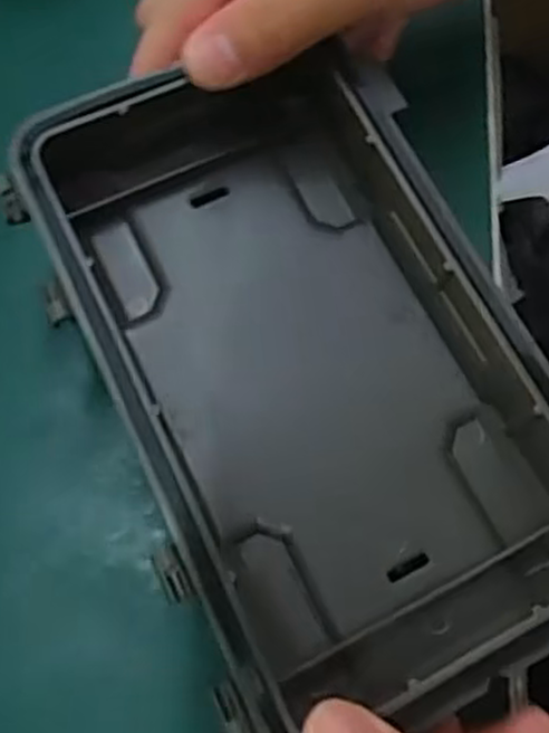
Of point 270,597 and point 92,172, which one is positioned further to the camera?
point 92,172

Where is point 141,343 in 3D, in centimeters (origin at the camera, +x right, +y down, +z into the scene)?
(-3.7, -0.7, 23.3)

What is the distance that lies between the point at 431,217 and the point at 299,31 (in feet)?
0.196

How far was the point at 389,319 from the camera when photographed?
238mm

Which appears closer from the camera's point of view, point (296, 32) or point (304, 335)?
point (296, 32)

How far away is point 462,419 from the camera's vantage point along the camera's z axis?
230mm

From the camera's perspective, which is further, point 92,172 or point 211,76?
point 92,172

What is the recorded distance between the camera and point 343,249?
24.6cm

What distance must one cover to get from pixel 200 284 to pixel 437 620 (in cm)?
10.9

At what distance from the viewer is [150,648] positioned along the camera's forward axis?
231 mm

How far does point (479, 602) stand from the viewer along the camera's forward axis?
0.707 feet

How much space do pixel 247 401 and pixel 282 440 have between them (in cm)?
1.4

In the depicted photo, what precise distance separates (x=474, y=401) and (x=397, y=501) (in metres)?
0.034

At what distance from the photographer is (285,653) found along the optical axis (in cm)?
20.9

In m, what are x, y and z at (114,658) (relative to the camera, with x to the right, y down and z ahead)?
(-0.042, 0.076, 0.229)

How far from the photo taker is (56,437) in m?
0.243

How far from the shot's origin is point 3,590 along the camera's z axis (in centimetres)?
23.4

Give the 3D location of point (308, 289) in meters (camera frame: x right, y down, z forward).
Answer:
(0.010, -0.022, 0.242)

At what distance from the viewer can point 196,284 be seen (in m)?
0.241

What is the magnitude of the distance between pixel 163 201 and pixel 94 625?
11.8cm
